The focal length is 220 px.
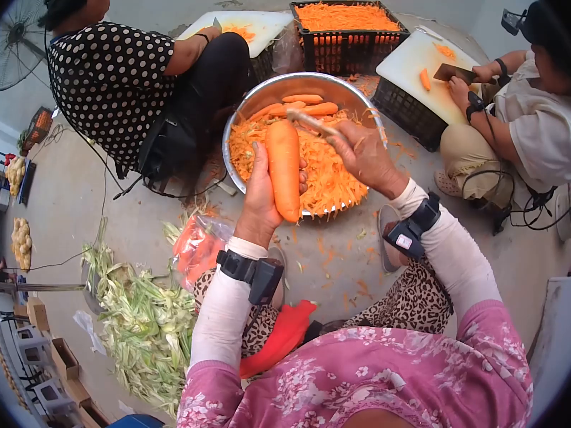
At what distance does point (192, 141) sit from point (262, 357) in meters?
0.591

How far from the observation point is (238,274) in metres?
0.301

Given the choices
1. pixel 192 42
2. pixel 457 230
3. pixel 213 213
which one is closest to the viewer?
pixel 457 230

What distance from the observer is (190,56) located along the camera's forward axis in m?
0.434

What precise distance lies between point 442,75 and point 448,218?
62.5 cm

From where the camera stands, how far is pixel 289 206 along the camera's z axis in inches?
11.99

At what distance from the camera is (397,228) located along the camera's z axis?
283mm

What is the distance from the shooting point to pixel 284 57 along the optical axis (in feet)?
2.527

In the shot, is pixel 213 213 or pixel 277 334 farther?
pixel 213 213

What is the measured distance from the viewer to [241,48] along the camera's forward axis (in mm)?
503

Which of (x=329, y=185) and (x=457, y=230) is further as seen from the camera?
(x=329, y=185)

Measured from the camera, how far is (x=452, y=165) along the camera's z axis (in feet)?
1.495

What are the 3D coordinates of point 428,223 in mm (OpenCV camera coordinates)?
(206, 14, 267)

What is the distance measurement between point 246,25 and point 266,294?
1.012 meters

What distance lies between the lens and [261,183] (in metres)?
0.302

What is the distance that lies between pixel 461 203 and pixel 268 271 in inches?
37.12

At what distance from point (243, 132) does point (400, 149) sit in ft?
2.056

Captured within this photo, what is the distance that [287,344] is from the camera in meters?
0.379

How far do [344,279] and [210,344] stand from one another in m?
0.573

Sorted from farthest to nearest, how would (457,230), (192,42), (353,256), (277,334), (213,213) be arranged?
(213,213), (353,256), (192,42), (277,334), (457,230)

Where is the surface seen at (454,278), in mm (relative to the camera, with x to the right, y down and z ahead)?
(261, 101, 251)

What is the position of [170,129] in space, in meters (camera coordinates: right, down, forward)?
(-0.323, -0.240, 0.526)

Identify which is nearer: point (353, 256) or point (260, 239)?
point (260, 239)
